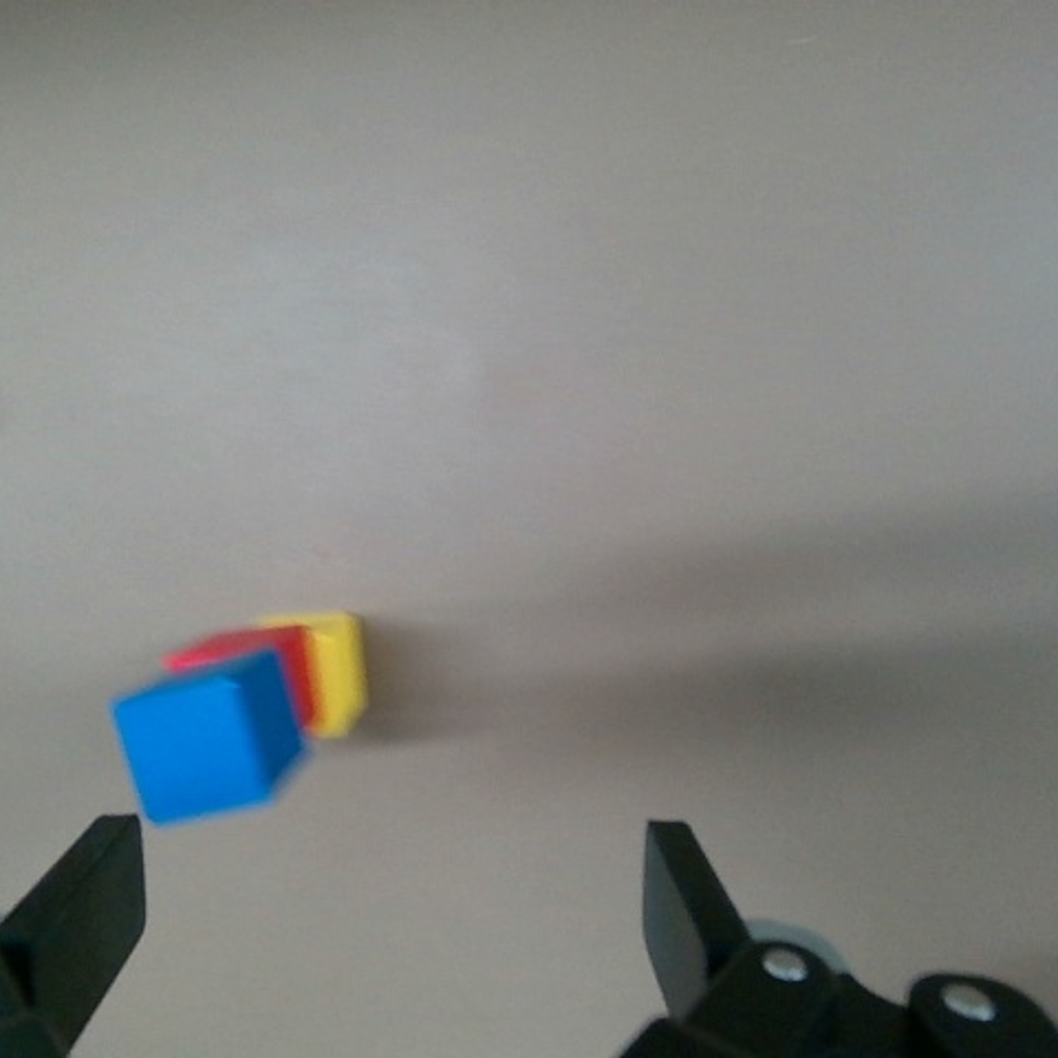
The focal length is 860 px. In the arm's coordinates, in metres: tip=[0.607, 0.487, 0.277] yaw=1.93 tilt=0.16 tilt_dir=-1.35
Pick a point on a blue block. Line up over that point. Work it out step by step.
Blue block: pixel (210, 739)
Spot straight below the gripper: (516, 598)
Offset right in the picture ~ -0.100 m
Offset up in the picture ~ -0.027 m
Picture right, in the arm's axes = (cos(yaw), sin(yaw)) = (cos(1.93), sin(1.93)) = (-0.352, 0.936)
Picture up, in the arm's axes = (-sin(yaw), cos(yaw)) = (-0.936, -0.352)
Move = offset right * picture right + offset up * picture up = -0.100 * (-0.352, 0.936) + (-0.027) * (-0.936, -0.352) = (0.060, -0.084) m
Target = tip + move = (0.607, 0.487) + (0.060, -0.084) = (0.667, 0.403) m
Distance to move = sqrt(0.060**2 + (-0.084)**2) = 0.103 m
Lined up before the move (within 0.02 m)? 0.103 >= 0.02, so no
